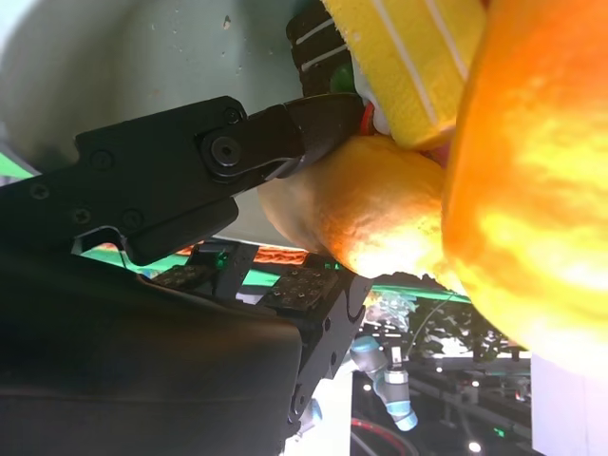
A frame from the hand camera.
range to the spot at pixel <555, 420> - 223.5 cm
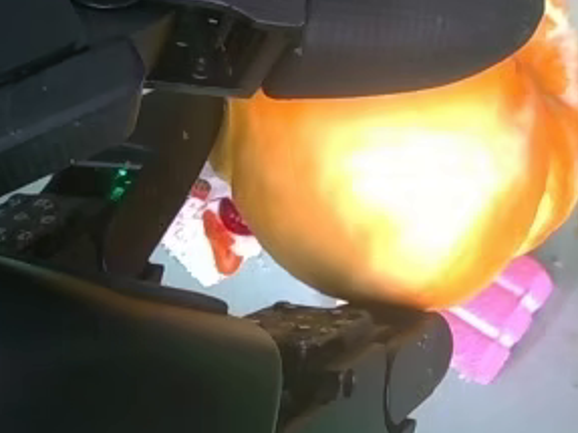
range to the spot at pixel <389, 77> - 9.4 cm
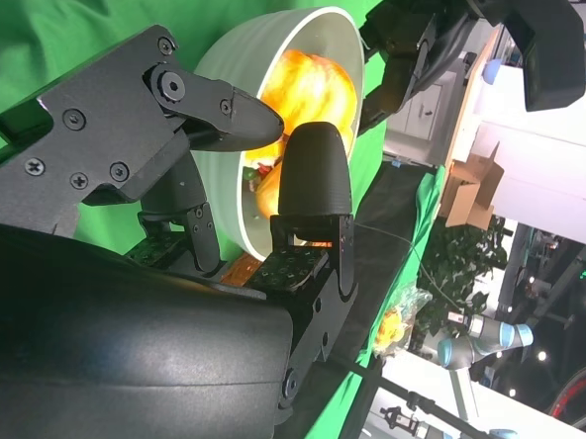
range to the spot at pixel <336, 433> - 104.3 cm
